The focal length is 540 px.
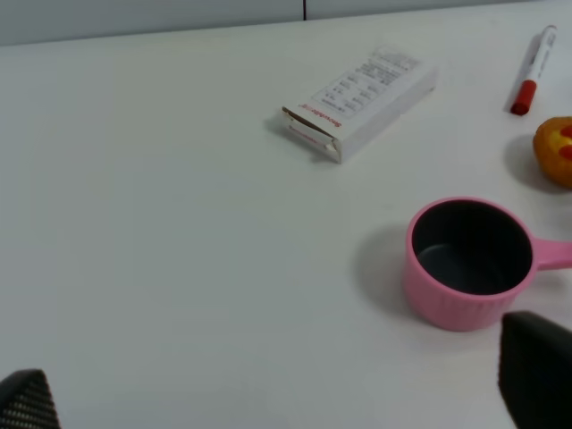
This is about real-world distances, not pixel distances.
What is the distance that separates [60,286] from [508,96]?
469mm

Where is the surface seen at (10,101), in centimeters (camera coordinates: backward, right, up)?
(-57.7, -29.6, 12.3)

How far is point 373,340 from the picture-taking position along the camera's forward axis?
39.8 cm

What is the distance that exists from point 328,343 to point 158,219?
0.607ft

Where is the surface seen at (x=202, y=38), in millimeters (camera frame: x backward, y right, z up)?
(-648, -105, 213)

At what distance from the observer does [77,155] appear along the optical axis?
522 millimetres

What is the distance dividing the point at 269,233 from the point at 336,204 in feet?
0.222

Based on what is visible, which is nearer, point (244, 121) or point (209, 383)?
point (209, 383)

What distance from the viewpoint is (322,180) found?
50.0cm

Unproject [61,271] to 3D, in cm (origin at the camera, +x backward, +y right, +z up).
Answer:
(-43.9, -18.5, -4.3)

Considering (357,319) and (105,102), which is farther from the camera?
(105,102)

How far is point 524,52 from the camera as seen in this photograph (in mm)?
622

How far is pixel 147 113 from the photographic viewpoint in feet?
1.842

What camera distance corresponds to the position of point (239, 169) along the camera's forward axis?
510 millimetres

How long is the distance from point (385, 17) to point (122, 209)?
1.324 ft

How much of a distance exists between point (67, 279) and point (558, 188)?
42.3 cm

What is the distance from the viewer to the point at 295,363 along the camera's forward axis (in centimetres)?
38.7

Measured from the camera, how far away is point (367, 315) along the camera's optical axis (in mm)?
411

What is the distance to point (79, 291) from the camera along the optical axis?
427mm

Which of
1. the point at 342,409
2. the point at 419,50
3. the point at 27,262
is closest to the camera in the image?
the point at 342,409

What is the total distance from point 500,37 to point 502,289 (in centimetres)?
37.2

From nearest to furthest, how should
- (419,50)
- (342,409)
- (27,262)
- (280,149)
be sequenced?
(342,409), (27,262), (280,149), (419,50)

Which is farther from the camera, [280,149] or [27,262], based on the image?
[280,149]
